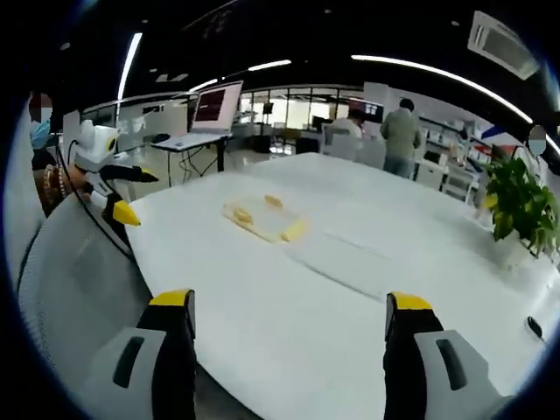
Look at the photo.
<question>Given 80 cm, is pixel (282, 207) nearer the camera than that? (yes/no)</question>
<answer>Yes.</answer>
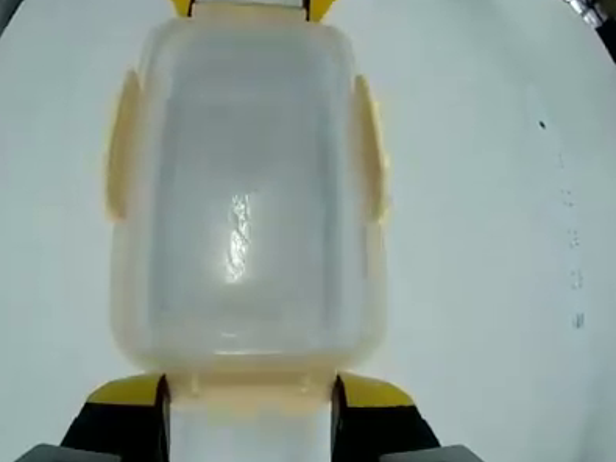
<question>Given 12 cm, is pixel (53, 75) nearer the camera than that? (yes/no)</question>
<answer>No.</answer>
